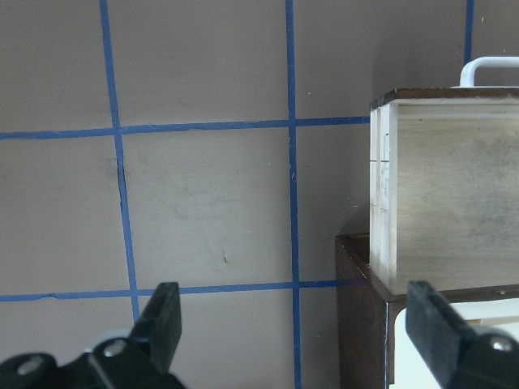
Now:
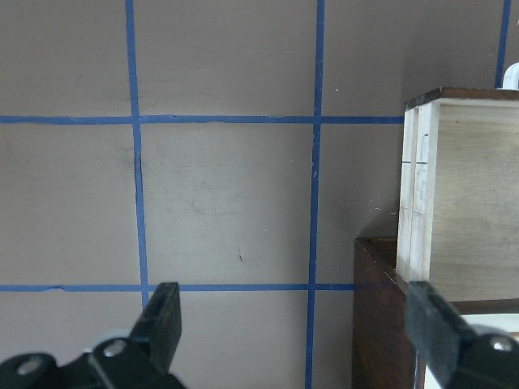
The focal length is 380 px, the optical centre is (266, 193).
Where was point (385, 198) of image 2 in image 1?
[362, 196]
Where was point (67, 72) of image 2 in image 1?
[49, 88]
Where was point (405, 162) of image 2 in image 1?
[372, 161]
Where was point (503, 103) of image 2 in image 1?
[458, 100]
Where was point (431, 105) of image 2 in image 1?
[389, 106]
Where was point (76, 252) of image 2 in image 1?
[66, 261]
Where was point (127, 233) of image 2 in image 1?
[114, 241]
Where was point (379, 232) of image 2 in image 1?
[359, 229]
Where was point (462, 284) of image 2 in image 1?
[434, 276]
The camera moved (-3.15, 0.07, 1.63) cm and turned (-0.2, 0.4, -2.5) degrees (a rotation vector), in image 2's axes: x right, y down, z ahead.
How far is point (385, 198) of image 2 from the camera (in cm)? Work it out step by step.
Match in image 1: (362, 196)
Lens distortion: small
With the camera's turn undone = (362, 196) rotated by (0.2, -0.4, 2.5) degrees = (359, 199)
Shift in x = 359 - 385 = -26 px
Pixels from centre = 359 - 266 = 93 px
Depth = (focal length * move right - pixels from centre * move ahead) / shift = (380 * (-3.15) - 93 * 1.63) / (-26) = (-1197 - 151.59) / (-26) = -1348.59 / (-26) = 51.9 cm
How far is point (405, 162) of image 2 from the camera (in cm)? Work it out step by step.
Match in image 1: (372, 161)
Lens distortion: small
With the camera's turn undone = (372, 161) rotated by (0.2, -0.4, 2.5) degrees = (370, 164)
Shift in x = 370 - 405 = -35 px
Pixels from centre = 370 - 266 = 104 px
Depth = (focal length * move right - pixels from centre * move ahead) / shift = (380 * (-3.15) - 104 * 1.63) / (-35) = (-1197 - 169.52) / (-35) = -1366.52 / (-35) = 39.0 cm
